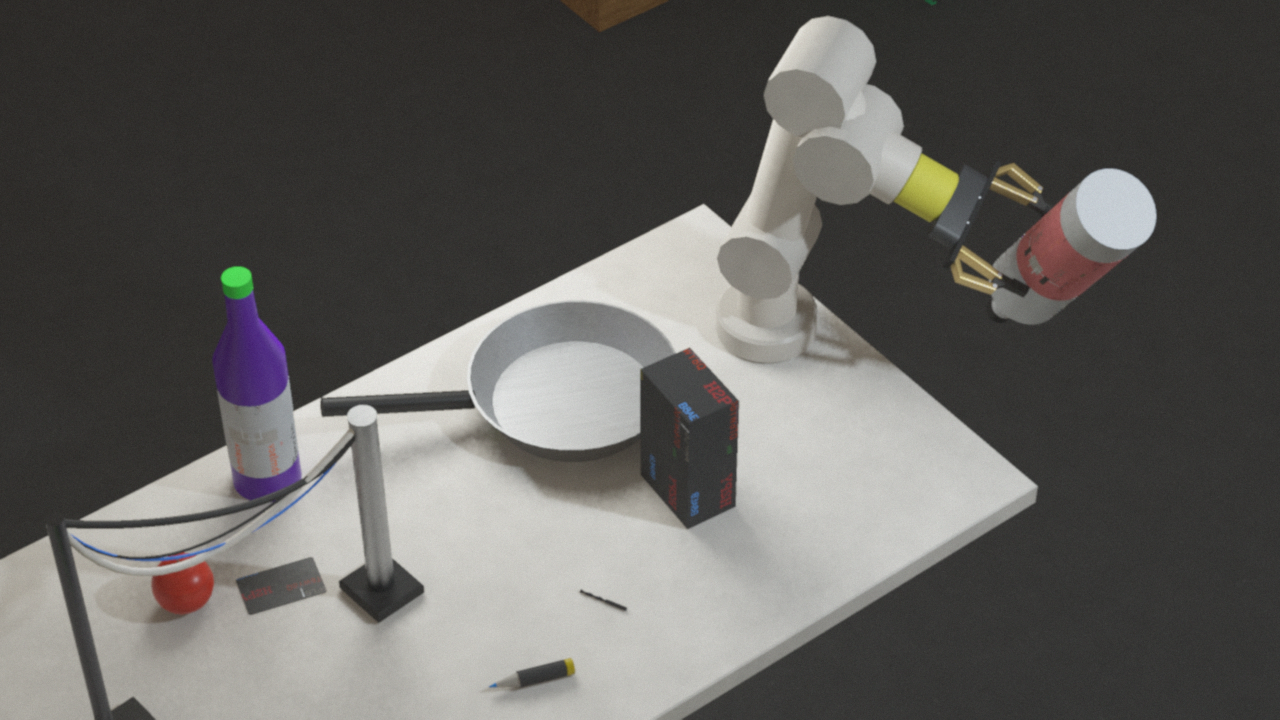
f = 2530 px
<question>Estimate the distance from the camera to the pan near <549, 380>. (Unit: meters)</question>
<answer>2.90 m.</answer>
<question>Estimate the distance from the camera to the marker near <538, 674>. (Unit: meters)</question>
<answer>2.58 m.</answer>
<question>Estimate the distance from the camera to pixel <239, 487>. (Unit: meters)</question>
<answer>2.77 m.</answer>
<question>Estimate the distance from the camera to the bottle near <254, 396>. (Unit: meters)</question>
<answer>2.66 m.</answer>
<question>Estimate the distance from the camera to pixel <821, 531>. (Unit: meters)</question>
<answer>2.74 m.</answer>
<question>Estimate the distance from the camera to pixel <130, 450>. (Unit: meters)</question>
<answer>3.98 m.</answer>
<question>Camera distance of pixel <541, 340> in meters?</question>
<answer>2.94 m.</answer>
